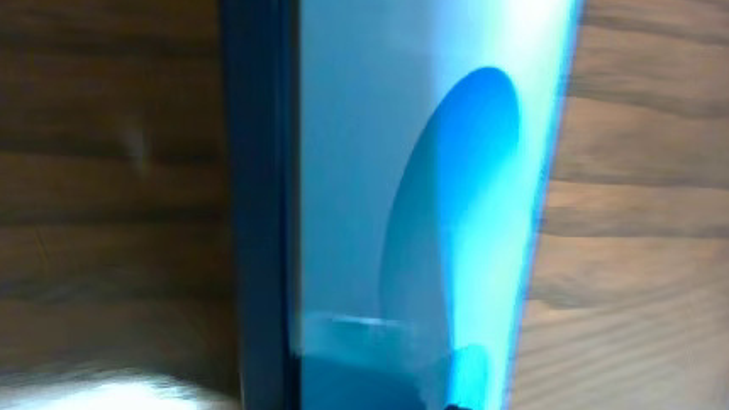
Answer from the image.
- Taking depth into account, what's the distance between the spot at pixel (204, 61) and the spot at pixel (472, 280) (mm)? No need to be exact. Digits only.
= 65
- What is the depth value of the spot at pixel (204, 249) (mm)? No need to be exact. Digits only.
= 88
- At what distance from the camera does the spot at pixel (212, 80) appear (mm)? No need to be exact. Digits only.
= 79
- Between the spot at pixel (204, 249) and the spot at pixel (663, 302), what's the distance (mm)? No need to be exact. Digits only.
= 139
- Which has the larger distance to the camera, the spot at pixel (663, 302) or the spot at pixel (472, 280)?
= spot at pixel (663, 302)
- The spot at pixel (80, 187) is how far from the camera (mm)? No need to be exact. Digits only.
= 76
